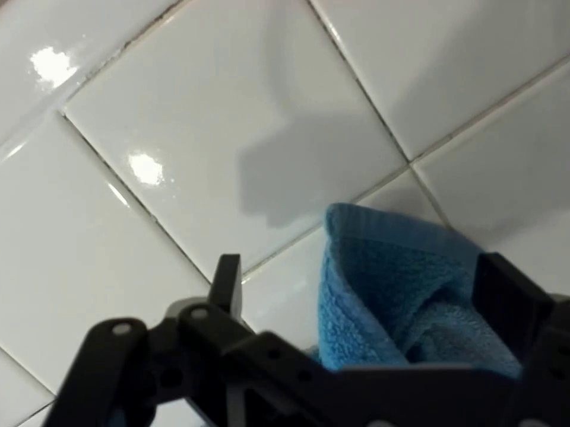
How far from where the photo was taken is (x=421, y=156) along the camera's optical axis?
0.196 meters

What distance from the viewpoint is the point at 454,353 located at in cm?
20.6

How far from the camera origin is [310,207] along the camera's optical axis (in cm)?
20.2

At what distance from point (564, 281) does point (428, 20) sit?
0.146 m

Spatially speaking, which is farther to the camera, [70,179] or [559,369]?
[70,179]

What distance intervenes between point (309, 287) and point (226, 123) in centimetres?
8.9

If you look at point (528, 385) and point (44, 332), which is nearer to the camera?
point (528, 385)

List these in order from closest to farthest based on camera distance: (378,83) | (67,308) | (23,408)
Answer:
1. (378,83)
2. (67,308)
3. (23,408)

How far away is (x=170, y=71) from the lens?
0.591 feet

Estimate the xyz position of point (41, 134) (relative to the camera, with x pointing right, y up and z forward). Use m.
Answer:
(-0.105, 0.034, 0.187)

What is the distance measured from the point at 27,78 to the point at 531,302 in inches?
7.98

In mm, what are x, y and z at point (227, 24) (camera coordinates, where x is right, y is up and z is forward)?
(-23, 76, 176)

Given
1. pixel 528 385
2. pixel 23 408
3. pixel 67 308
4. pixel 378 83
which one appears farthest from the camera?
pixel 23 408

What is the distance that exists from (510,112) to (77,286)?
21.5cm

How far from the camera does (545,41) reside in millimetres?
181

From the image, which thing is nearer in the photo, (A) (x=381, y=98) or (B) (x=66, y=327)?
(A) (x=381, y=98)

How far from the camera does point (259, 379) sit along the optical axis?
8.5cm

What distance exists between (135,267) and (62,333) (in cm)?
5.5

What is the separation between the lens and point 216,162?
0.193m

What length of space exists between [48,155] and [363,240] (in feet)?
0.473

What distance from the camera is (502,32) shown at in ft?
0.590

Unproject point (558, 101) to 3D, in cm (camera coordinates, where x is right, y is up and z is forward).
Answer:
(11.7, 4.8, 18.9)

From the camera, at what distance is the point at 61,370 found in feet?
0.747
